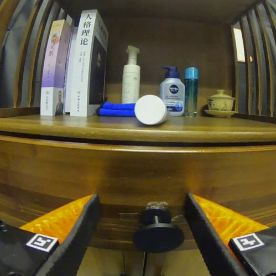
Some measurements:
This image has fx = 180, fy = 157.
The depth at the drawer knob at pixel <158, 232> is 114mm.
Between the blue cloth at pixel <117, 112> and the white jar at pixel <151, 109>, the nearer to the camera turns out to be the white jar.
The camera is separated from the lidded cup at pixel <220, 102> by 429mm.
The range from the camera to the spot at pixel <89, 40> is 306mm.
